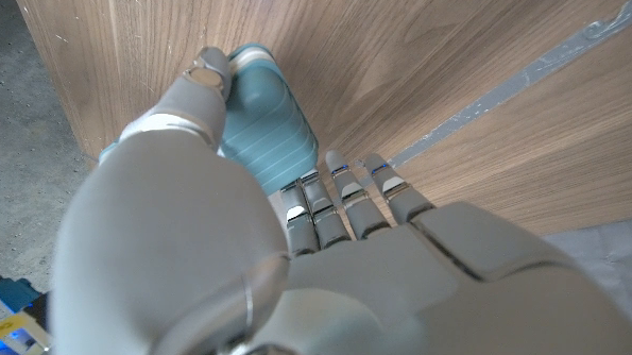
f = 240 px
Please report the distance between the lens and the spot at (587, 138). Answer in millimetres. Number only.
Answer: 247
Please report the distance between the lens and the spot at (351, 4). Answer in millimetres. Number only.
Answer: 201
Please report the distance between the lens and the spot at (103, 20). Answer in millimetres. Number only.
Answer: 257
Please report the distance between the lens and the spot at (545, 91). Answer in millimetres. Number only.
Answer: 223
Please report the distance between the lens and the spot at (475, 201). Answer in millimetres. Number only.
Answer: 353
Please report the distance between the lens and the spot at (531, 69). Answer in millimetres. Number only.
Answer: 211
